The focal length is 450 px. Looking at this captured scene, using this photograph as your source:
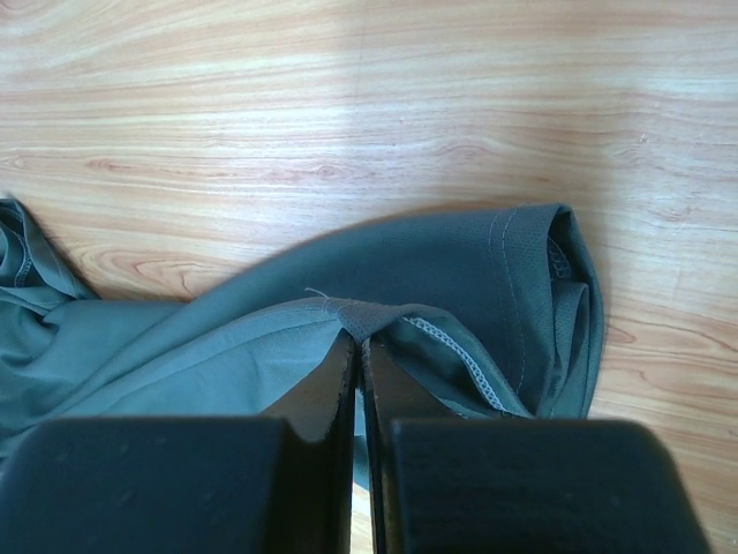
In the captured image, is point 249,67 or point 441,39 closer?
point 441,39

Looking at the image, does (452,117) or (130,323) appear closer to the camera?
(452,117)

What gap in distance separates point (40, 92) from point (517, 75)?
265 millimetres

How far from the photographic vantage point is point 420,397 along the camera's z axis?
0.09 m

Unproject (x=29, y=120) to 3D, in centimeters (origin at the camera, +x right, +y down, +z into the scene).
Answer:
(-20.6, -9.5, 27.2)

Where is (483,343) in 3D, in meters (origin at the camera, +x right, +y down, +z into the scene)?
(0.053, 0.030, 0.199)

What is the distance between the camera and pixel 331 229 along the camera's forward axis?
0.715ft

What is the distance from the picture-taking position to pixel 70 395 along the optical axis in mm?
386

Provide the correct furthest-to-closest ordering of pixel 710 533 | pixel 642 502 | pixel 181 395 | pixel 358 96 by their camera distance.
pixel 181 395 > pixel 710 533 > pixel 358 96 > pixel 642 502

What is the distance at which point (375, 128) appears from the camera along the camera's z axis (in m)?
0.19

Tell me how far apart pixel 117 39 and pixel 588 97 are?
0.22m

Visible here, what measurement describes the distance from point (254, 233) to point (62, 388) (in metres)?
0.28

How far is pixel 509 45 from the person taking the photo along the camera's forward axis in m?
0.15

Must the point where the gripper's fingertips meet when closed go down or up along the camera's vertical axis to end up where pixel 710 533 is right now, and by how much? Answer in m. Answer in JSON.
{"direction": "down", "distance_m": 0.102}

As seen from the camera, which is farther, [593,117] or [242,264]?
[242,264]

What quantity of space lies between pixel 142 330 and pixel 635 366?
30.1 cm

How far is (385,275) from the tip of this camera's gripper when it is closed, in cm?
6.8

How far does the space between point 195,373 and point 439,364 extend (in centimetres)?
18.7

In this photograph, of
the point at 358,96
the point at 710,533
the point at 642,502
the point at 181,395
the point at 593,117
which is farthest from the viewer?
the point at 181,395

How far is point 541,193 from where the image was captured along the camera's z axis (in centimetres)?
17.2

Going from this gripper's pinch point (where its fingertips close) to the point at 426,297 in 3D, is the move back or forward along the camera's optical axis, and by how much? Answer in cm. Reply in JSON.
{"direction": "forward", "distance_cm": 5.8}

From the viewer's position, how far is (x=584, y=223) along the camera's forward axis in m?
0.17

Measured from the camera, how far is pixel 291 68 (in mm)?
189

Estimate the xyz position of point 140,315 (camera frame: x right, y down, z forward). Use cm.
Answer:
(-15.6, 2.8, 30.9)

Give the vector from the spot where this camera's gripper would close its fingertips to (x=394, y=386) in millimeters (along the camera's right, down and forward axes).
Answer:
(8, 3, -55)

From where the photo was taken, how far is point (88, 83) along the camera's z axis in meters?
0.24

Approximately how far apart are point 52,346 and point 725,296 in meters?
0.45
